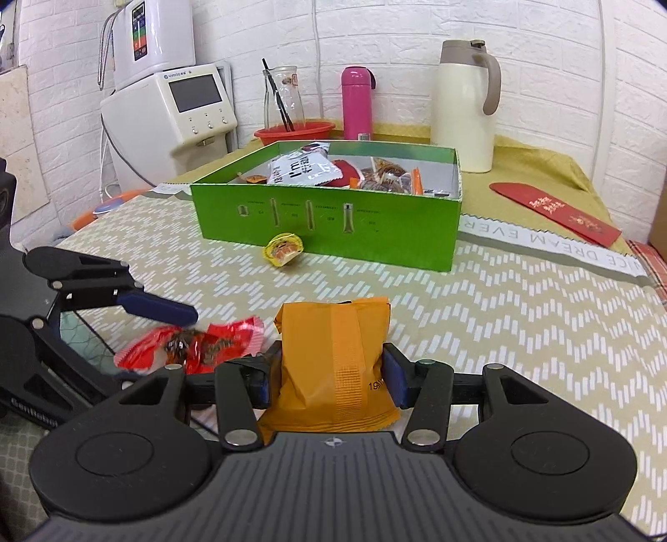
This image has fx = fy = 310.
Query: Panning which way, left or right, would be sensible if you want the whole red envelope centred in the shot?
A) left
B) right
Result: B
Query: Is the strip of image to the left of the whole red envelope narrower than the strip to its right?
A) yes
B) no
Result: B
